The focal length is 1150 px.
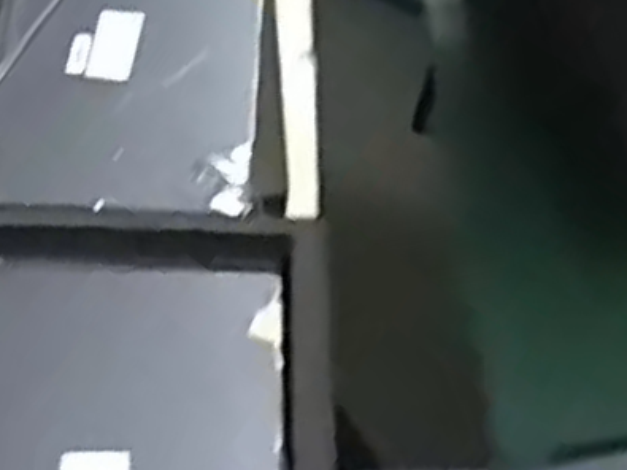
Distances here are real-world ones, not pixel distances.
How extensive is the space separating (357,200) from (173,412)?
226 millimetres

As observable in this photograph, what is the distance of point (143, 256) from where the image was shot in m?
0.620

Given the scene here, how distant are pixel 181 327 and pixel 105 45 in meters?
0.197

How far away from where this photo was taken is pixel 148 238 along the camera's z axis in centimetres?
62.3

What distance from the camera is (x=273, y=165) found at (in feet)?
2.152

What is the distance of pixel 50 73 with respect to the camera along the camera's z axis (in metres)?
0.677

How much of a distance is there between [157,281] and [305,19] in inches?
9.05

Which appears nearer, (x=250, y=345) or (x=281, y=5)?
(x=250, y=345)

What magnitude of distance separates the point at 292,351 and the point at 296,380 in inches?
0.64

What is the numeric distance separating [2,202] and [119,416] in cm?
14.0

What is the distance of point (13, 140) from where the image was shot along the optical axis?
65.2cm

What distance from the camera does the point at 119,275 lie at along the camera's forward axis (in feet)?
2.022

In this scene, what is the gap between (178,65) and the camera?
0.687 metres

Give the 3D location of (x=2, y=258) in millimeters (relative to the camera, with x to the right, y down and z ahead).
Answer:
(-168, 13, 611)

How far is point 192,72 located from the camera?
0.685 m

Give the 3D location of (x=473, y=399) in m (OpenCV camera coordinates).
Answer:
(0.064, 0.066, 0.485)

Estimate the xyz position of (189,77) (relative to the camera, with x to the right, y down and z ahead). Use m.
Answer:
(-0.075, -0.095, 0.683)

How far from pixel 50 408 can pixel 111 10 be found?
0.262 metres

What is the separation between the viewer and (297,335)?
0.599 m

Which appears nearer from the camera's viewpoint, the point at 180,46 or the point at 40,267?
the point at 40,267
